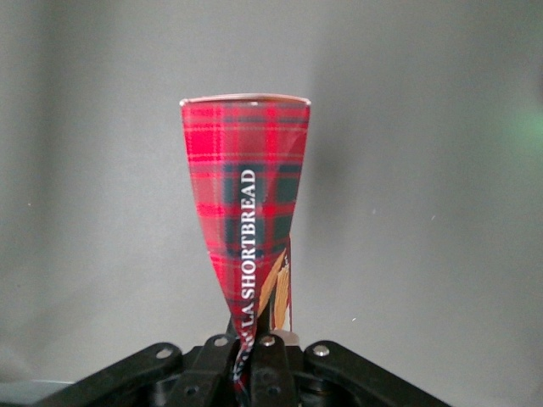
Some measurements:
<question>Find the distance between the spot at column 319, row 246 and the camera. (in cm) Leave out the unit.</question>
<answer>59.7</answer>
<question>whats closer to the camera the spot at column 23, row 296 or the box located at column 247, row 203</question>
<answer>box located at column 247, row 203</answer>
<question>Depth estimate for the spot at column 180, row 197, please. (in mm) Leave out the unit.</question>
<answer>559</answer>
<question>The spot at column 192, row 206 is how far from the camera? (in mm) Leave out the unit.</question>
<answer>565</answer>
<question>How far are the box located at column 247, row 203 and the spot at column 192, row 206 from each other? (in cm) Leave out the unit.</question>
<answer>47.7</answer>
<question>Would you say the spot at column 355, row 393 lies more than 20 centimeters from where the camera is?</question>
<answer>No</answer>
